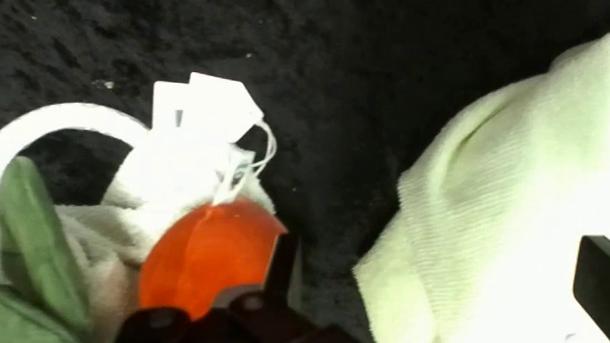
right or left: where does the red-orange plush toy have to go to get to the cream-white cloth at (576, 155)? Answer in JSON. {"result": "right"}
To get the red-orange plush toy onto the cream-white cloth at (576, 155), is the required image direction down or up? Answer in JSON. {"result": "up"}
